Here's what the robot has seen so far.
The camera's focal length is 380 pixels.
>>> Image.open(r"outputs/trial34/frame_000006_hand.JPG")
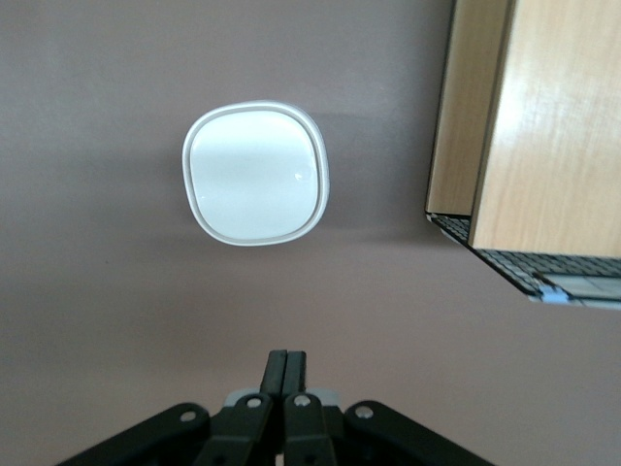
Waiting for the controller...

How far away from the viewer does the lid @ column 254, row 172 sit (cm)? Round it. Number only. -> 34
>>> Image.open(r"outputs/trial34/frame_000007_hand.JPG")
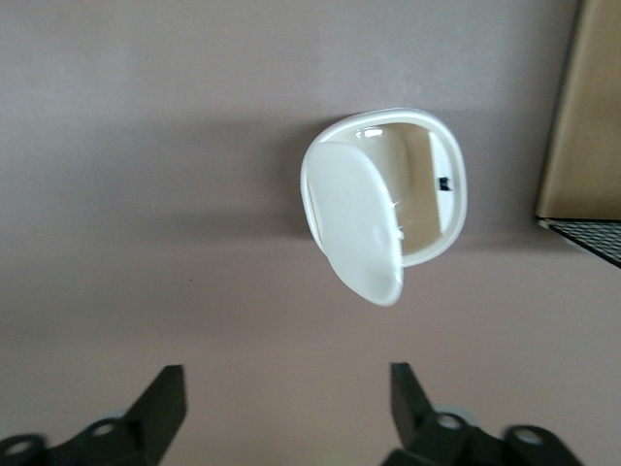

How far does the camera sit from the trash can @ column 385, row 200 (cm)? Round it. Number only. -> 27
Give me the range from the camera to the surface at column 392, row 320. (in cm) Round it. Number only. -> 50
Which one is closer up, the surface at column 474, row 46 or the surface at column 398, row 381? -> surface at column 398, row 381
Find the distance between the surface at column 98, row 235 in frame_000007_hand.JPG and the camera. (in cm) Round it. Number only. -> 47
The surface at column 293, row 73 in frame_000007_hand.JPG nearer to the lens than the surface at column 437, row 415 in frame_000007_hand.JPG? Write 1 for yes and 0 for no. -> 0
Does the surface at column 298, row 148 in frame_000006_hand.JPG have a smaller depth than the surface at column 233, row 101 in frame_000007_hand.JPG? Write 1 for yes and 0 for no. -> 1
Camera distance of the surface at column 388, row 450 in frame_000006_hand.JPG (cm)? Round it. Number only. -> 9
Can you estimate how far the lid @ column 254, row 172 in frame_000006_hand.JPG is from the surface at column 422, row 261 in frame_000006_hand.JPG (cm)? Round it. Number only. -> 27
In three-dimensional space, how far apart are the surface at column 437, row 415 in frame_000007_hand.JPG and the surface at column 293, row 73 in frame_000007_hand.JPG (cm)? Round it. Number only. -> 38
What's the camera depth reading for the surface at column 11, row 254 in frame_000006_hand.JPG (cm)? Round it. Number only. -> 51
